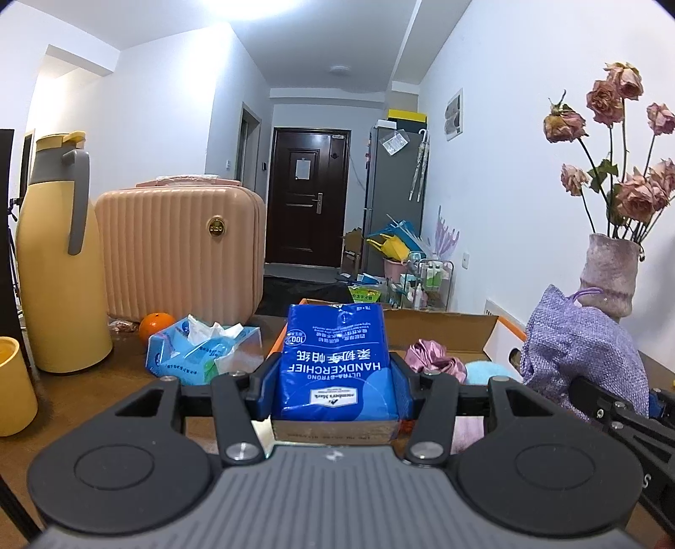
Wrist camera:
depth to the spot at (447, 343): 49 cm
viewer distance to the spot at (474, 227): 170 cm
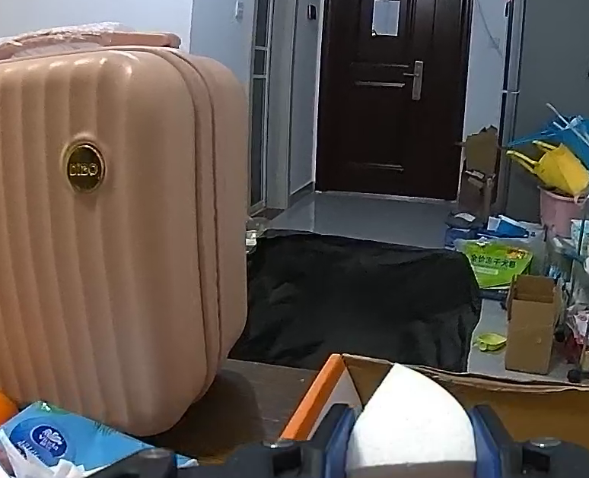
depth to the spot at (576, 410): 28 cm
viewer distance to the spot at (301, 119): 428 cm
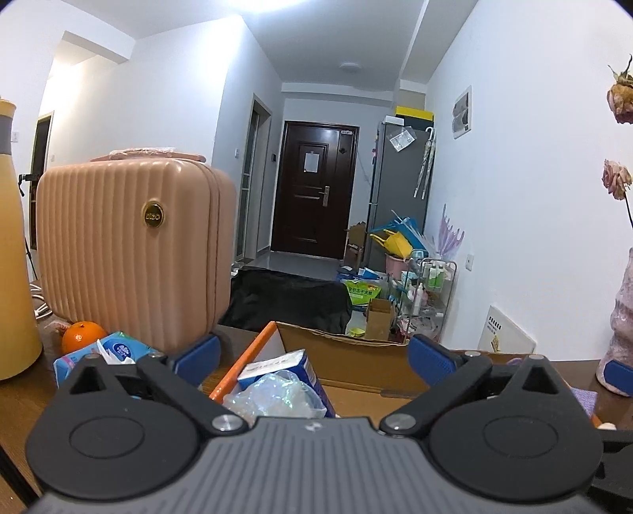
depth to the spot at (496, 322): 113 cm
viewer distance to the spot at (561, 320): 70 cm
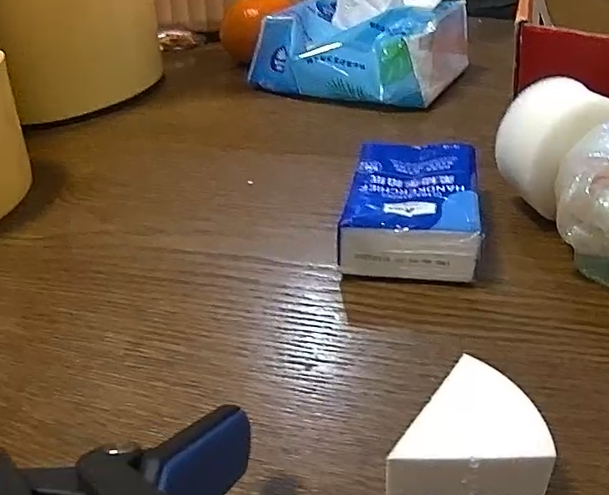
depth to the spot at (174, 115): 41 cm
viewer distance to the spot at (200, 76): 47 cm
